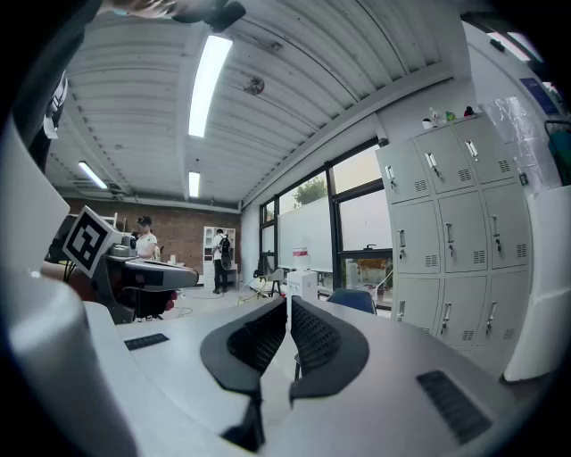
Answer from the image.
Q: Judge whether the surface at (277,176) lies more than 6m away from the camera. Return a boolean.
A: false
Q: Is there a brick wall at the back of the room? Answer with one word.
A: Yes
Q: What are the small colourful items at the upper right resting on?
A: They are resting on top of the grey metal lockers.
Q: What's the z-distance of the surface at (268,222) from the camera? Roughly is fine. Reply in plain English.
A: From the lens, the surface at (268,222) is about 3.8m away.
Q: How far are the chair at (354,301) and the surface at (215,276) from each other? Roughly is fine. Reply in plain English.
A: The segment joining the chair at (354,301) and the surface at (215,276) has a length of 3.6m.
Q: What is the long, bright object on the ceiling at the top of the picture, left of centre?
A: A fluorescent-style light
Q: Are the camera and the chair at (354,301) more than 0.4m apart? Return a boolean.
A: true
